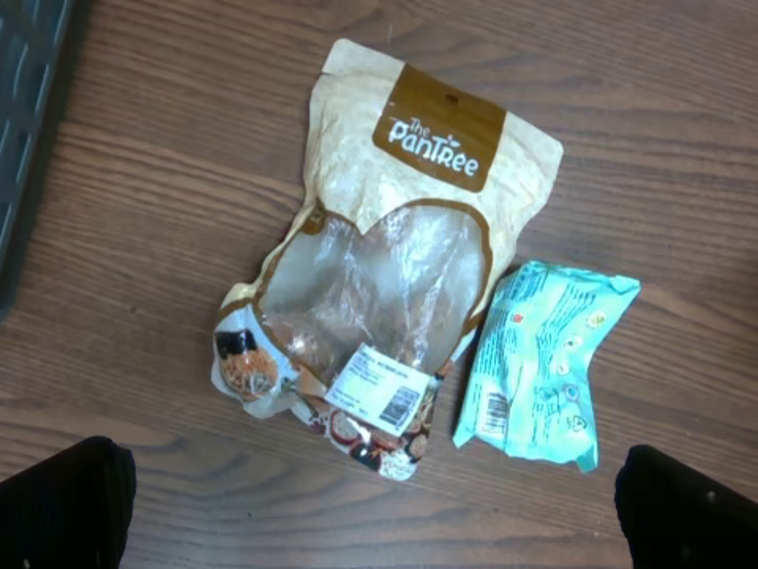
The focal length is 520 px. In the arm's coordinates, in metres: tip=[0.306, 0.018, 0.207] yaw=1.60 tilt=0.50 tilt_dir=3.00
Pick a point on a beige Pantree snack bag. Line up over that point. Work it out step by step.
Beige Pantree snack bag: at (343, 332)
Going straight down, the gripper lands at: (336, 361)
Gap right in the image ~ 0.003 m
Gap up in the image ~ 0.015 m
Image right, in the arm's axes = (cos(yaw), sin(yaw)) = (cos(1.60), sin(1.60)) = (-0.029, 1.000)
Image up, in the arm's axes = (-sin(yaw), cos(yaw)) = (-1.000, -0.029)
Move = gap right * image right + gap up * image up = 0.003 * (-0.029, 1.000) + 0.015 * (-1.000, -0.029) = (-0.015, 0.003) m
Target = tip + move = (0.306, 0.018) + (-0.015, 0.003) = (0.291, 0.021) m
Distance to move = sqrt((-0.015)**2 + 0.003**2) = 0.015 m
Already lined up (within 0.02 m)? 0.015 < 0.02, so yes
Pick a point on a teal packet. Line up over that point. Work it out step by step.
Teal packet: at (561, 305)
Going straight down, the gripper lands at: (336, 361)
Gap right in the image ~ 0.125 m
Gap up in the image ~ 0.031 m
Image right, in the arm's axes = (cos(yaw), sin(yaw)) = (cos(1.60), sin(1.60)) = (-0.029, 1.000)
Image up, in the arm's axes = (-sin(yaw), cos(yaw)) = (-1.000, -0.029)
Move = gap right * image right + gap up * image up = 0.125 * (-0.029, 1.000) + 0.031 * (-1.000, -0.029) = (-0.035, 0.124) m
Target = tip + move = (0.306, 0.018) + (-0.035, 0.124) = (0.271, 0.142) m
Distance to move = sqrt((-0.035)**2 + 0.124**2) = 0.129 m
Already lined up (within 0.02 m)? 0.129 >= 0.02, so no
